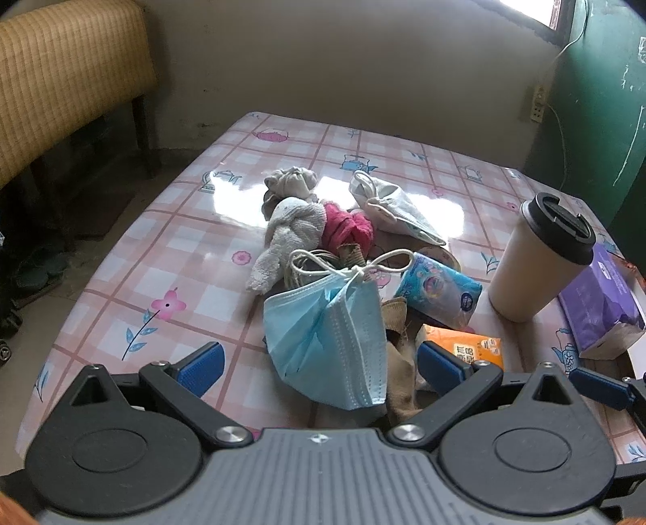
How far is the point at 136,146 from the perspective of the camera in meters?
1.092

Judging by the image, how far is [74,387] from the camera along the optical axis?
65 mm

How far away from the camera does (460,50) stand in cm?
79.1

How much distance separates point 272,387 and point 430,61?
1.161m

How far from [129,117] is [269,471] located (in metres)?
1.400

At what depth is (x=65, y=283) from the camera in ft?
2.257

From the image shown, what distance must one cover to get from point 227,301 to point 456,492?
0.234 m

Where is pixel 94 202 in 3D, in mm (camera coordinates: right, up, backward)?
(-945, 302, -953)

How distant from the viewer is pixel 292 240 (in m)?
0.262

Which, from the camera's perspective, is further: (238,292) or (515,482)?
(238,292)

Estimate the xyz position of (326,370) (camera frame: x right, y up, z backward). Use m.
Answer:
(0.002, -0.056, -0.170)

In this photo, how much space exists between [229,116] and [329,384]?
119.8 centimetres

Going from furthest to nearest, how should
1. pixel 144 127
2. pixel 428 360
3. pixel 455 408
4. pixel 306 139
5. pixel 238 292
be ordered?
1. pixel 144 127
2. pixel 306 139
3. pixel 238 292
4. pixel 428 360
5. pixel 455 408

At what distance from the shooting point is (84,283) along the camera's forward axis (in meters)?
0.711

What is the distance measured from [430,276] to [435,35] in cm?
105.5

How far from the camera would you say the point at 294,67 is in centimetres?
91.2

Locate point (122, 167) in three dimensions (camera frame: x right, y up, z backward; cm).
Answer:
(-95.2, 51.0, -112.9)

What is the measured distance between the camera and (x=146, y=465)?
0.044m

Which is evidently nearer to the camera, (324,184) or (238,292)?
(238,292)

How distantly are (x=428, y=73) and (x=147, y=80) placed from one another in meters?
1.014

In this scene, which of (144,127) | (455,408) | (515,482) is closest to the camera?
(515,482)

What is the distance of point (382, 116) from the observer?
1.035 m

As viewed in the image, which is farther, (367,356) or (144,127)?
(144,127)
